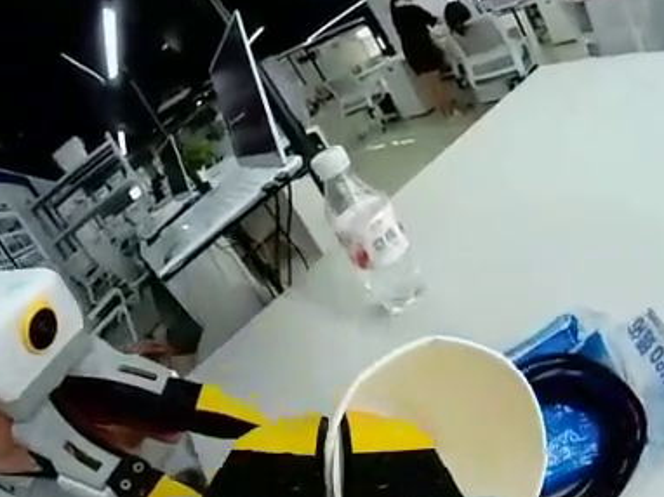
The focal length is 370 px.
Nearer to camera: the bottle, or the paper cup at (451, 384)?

the paper cup

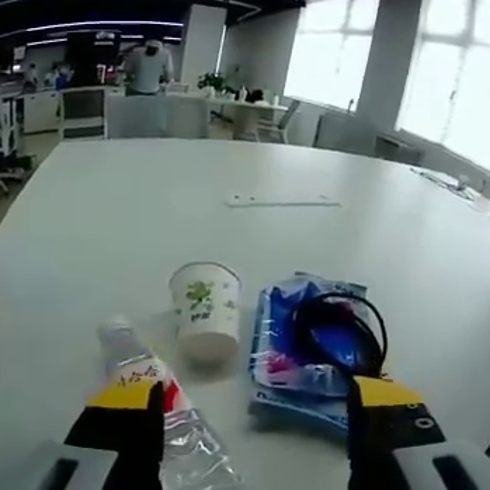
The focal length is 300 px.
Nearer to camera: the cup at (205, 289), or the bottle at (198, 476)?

the bottle

